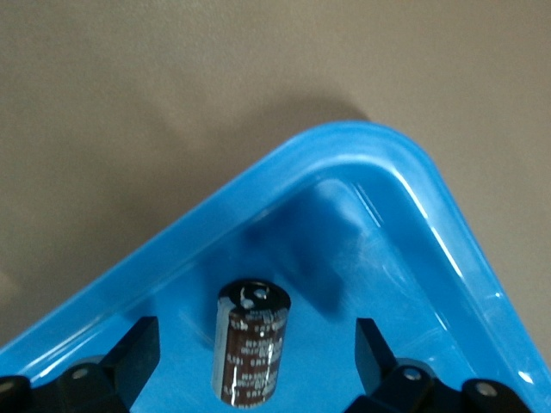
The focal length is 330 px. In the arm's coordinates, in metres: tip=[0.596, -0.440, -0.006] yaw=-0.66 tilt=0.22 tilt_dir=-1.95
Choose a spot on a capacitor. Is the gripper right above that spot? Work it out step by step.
Capacitor: pixel (253, 305)
Spot straight below the gripper: (257, 336)
Offset right in the picture ≈ -0.001 m
Offset up in the picture ≈ 0.034 m
Picture right, in the arm's axes = (cos(yaw), sin(yaw)) = (cos(-0.66), sin(-0.66)) = (0.790, -0.613)
Picture up, in the arm's axes = (-sin(yaw), cos(yaw)) = (0.613, 0.790)
Move = offset right × picture right + offset up × picture up = -0.001 × (0.790, -0.613) + 0.034 × (0.613, 0.790) = (0.020, 0.027) m
Goal = tip + move = (0.596, -0.440) + (0.020, 0.027) = (0.616, -0.413) m
Distance to move = √(0.020² + 0.027²) = 0.034 m
Lined up (within 0.02 m)? 0.034 ≥ 0.02, so no
